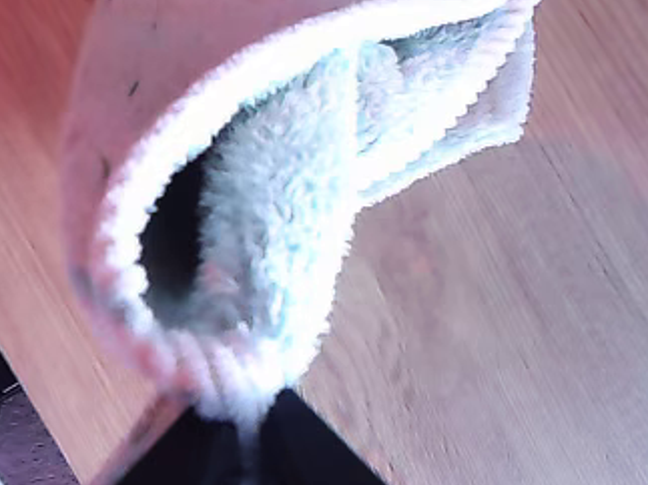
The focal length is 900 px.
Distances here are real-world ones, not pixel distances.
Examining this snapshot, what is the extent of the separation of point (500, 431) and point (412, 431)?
0.110ft

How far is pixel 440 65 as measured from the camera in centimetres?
27.0

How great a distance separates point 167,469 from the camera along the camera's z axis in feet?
0.324

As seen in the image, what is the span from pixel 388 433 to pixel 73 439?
11.5cm

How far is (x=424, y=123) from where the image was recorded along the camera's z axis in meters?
0.264

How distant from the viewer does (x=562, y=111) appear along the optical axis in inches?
13.10

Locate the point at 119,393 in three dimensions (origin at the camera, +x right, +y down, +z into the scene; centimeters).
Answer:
(-7.3, 5.4, 32.1)

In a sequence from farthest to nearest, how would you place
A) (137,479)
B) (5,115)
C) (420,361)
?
(420,361) → (5,115) → (137,479)

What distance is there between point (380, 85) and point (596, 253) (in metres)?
0.131

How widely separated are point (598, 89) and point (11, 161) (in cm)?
20.8

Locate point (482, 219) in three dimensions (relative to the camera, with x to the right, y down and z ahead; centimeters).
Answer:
(5.7, -0.8, 33.5)

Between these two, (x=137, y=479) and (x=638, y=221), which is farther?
(x=638, y=221)

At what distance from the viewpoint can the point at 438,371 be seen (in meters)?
0.341

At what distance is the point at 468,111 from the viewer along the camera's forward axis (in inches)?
11.00

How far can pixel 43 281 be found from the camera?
1.015 feet

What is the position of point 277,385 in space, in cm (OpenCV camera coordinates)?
(-0.6, 1.9, 11.9)

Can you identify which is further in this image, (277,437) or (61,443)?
(61,443)

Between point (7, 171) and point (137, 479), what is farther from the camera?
point (7, 171)

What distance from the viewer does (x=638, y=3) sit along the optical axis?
1.085 ft

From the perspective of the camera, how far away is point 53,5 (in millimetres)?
294

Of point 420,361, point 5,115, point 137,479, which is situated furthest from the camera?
point 420,361

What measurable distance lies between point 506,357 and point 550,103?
0.309 ft
